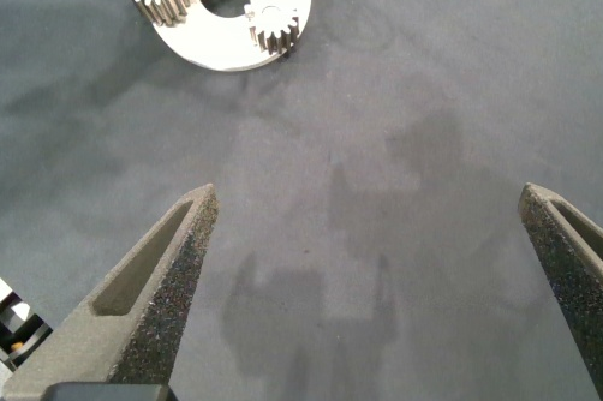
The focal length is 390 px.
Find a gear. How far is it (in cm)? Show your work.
Pixel: (274, 19)
Edge pixels: (250, 26), (299, 26)
Span in the image = 299 - 250 = 49 px
Real span ~ 3.9 cm
Distance = focal length * real span / span in the image = 390 * 3.9 / 49 = 31.0 cm
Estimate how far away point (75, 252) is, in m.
0.30
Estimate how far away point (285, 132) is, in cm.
32.3
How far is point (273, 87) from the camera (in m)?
0.33
